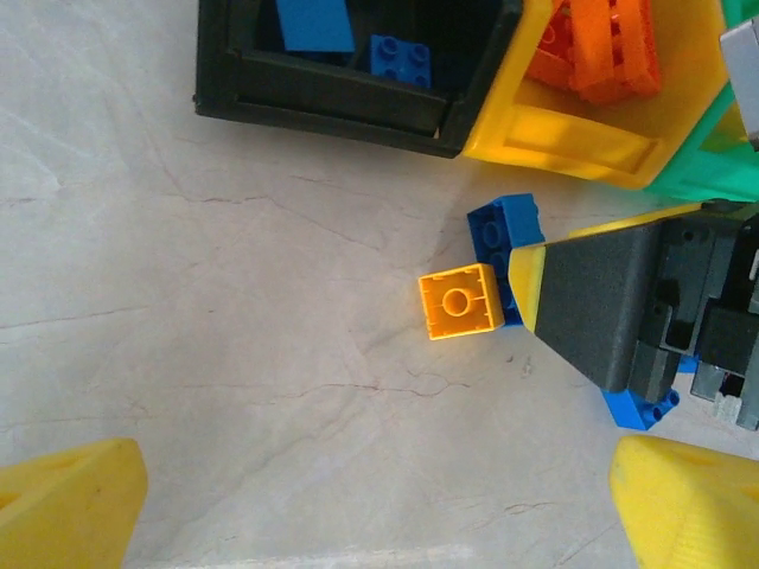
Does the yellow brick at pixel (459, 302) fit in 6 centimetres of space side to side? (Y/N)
Y
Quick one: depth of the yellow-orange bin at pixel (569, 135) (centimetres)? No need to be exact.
The yellow-orange bin at pixel (569, 135) sits about 23 centimetres away.
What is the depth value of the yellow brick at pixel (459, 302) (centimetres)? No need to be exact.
The camera is 22 centimetres from the yellow brick at pixel (459, 302).
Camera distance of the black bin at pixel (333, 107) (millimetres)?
Roughly 197 millimetres from the viewpoint.
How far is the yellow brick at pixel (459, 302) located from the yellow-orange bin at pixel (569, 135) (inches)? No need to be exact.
They're about 4 inches apart.
